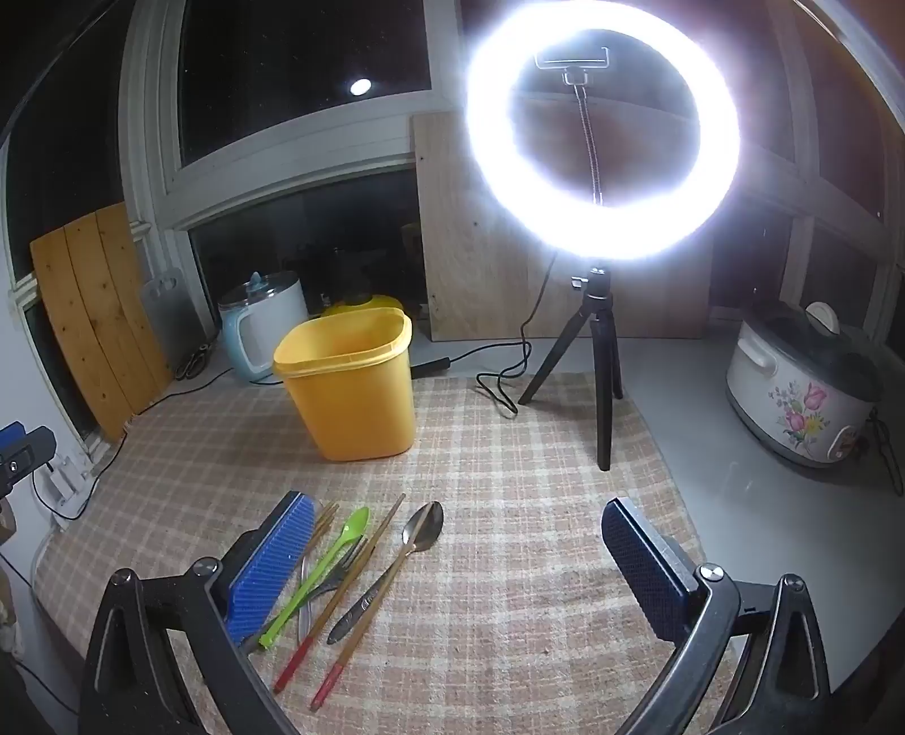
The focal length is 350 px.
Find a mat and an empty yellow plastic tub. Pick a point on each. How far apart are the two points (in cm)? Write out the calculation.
Mat: at (509, 509), depth ≈ 32.5 cm
Empty yellow plastic tub: at (351, 390), depth ≈ 32.7 cm
Offset in the image plane ≈ 19.3 cm
Depth offset = 32.7 - 32.5 = 0.2 cm
Straight-line distance = sqrt(offset in the image plane^2 + depth offset^2) = sqrt(19.3^2 + 0.2^2) = 19.3 cm
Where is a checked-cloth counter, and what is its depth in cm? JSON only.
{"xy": [509, 453], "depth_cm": 38.8}
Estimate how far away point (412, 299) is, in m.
0.73
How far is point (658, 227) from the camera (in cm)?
23.0
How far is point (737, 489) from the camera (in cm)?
29.2
